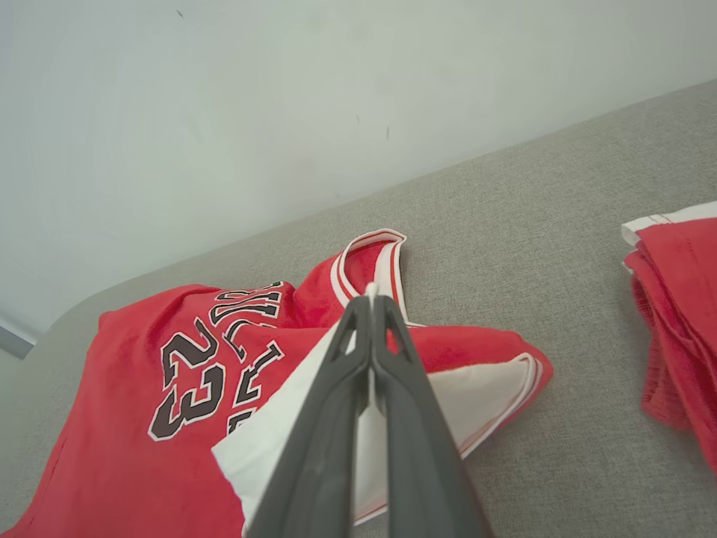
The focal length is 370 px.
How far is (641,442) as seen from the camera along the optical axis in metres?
0.16

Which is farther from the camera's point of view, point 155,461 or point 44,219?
point 44,219

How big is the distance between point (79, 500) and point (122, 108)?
50.1 centimetres

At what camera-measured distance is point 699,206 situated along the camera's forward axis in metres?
0.17

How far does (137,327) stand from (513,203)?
36.6 cm

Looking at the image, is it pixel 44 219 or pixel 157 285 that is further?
pixel 44 219

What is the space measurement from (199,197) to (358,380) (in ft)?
2.11

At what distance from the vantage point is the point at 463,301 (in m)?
0.25

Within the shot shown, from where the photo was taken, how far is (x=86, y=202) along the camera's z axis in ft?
2.20

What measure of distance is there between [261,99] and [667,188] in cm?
48.1

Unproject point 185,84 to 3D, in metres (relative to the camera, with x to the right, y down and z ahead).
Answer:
(-0.235, -0.252, 0.511)

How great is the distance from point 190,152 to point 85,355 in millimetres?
321

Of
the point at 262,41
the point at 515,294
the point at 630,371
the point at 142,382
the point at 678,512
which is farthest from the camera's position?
the point at 262,41

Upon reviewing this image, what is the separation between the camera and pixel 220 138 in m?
0.56

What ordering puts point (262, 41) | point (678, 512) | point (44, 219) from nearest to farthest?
1. point (678, 512)
2. point (262, 41)
3. point (44, 219)

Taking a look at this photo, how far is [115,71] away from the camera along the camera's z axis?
1.662 ft

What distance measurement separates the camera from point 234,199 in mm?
640

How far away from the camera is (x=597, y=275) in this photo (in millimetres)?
220

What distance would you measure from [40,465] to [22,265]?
2.141ft

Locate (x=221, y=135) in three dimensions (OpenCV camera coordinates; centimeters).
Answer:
(-20.3, -19.9, 56.1)

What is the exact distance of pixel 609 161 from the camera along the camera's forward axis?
0.951 ft

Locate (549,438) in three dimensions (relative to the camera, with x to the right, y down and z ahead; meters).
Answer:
(0.095, 0.085, 0.176)

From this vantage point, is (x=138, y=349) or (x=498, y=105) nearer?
(x=138, y=349)
